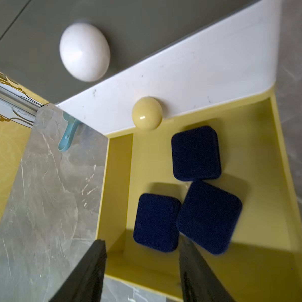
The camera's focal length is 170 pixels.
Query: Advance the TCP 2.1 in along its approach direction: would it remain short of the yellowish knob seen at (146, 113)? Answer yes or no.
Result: Yes.
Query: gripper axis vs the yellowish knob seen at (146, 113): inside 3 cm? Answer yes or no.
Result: No.
